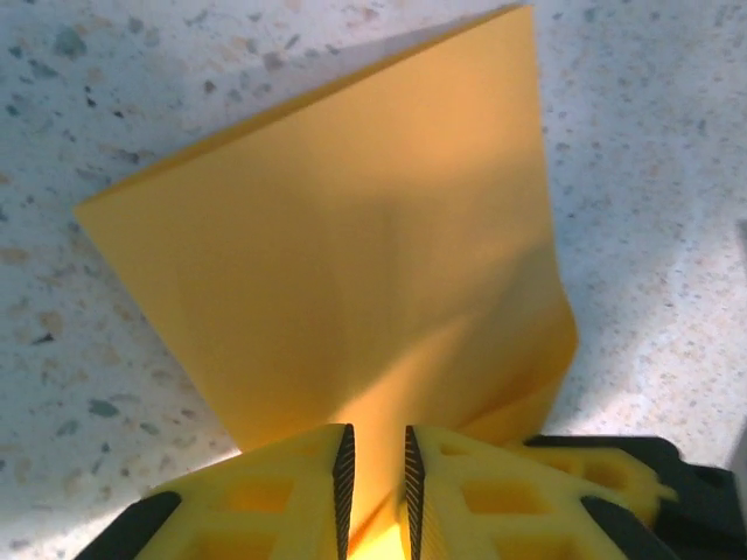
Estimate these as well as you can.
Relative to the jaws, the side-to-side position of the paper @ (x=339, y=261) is 0.9 cm left.
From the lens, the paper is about 9.3 cm away.
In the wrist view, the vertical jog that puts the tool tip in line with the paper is 3.4 cm up.
